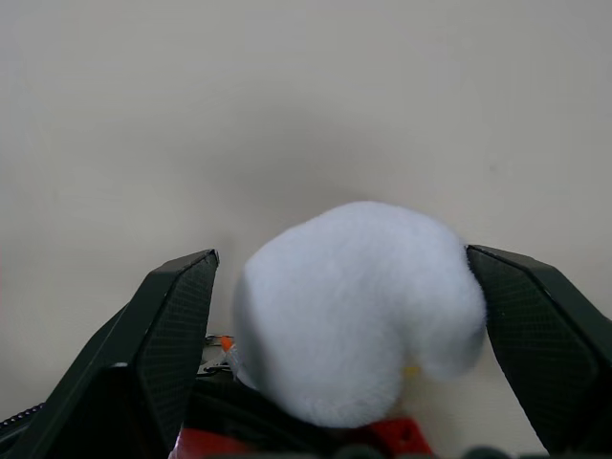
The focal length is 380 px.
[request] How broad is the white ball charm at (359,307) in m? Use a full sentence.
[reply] The white ball charm at (359,307) is roughly 0.064 m across.
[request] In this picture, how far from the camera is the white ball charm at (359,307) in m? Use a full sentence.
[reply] The range from the camera to the white ball charm at (359,307) is 0.087 m.
